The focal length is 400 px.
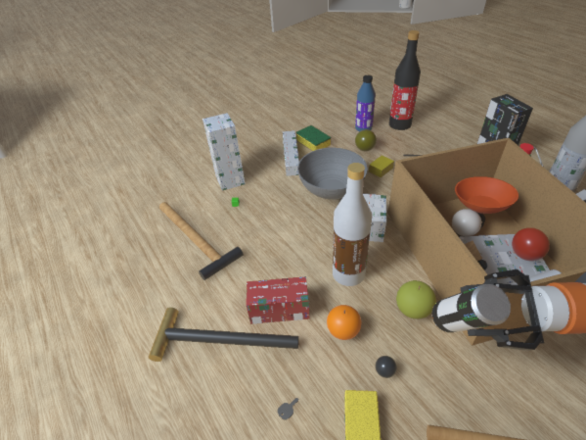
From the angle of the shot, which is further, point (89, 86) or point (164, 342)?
point (89, 86)

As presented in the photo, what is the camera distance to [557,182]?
869mm

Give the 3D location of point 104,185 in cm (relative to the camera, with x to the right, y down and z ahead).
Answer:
(-56.8, -10.3, 122.2)

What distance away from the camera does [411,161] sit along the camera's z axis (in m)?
0.957

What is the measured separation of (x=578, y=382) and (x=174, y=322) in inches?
30.77

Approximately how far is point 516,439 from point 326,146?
0.918 meters

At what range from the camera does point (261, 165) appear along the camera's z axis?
125.5 centimetres

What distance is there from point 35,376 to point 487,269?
0.959 metres

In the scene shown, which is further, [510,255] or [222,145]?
[222,145]

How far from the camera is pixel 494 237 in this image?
3.132ft

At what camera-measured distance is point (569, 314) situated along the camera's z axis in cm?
56.7

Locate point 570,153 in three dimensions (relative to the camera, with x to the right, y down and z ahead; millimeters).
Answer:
(679, -163, 983)

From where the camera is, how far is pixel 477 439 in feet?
2.116

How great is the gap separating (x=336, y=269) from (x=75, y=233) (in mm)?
700

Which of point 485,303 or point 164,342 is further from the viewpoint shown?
point 164,342

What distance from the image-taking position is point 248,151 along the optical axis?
4.307 ft

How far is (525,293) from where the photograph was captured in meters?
0.602

